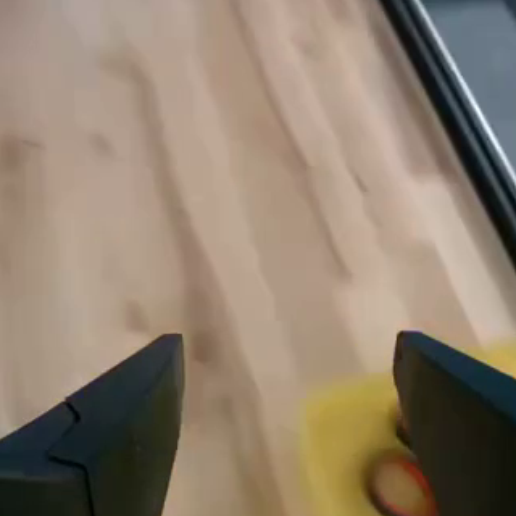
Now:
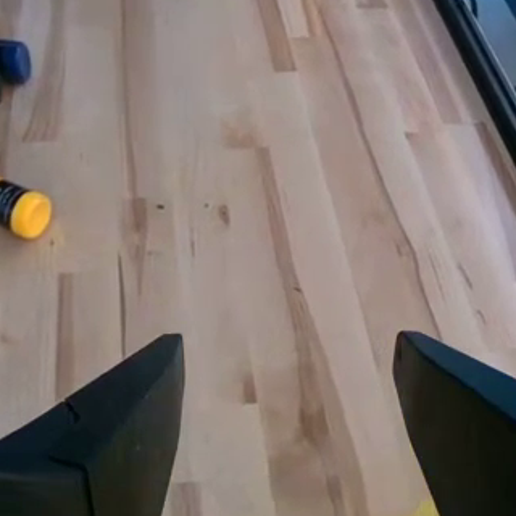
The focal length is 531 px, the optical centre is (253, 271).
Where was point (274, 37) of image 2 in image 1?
out of view
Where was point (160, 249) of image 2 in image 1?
[35, 187]
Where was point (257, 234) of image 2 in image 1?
[138, 161]
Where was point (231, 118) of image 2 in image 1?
[106, 41]
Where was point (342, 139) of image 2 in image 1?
[227, 52]
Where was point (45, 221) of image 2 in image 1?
out of view
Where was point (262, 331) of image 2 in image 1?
[147, 260]
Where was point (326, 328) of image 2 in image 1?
[215, 250]
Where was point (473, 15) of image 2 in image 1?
out of view
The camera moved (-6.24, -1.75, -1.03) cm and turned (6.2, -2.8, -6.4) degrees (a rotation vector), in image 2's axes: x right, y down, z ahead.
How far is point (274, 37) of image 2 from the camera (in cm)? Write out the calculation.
Match in image 1: out of view, so can't triangulate
Estimated depth ≈ 54.0 cm
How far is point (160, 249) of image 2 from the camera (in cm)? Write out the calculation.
Match in image 1: (35, 187)
Lens distortion: small
With the camera's turn undone = (35, 187) rotated by (-6.2, 2.8, 6.4) degrees = (75, 224)
Shift in x = 75 - 160 = -85 px
Pixels from centre = 75 - 253 = -178 px
Depth = (focal length · move right - pixels from centre · move ahead) / shift = (531 · (-6.24) - (-178) · (-1.03)) / (-85) = (-3313.44 - 183.34) / (-85) = -3496.78 / (-85) = 41.1 cm
